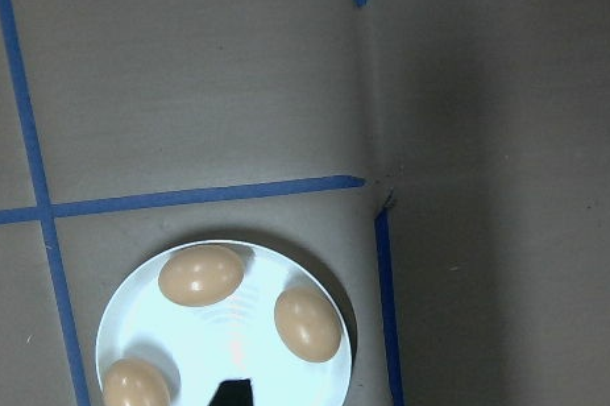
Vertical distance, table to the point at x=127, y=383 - 3.2 cm
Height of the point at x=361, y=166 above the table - 0.0 cm
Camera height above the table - 42.8 cm
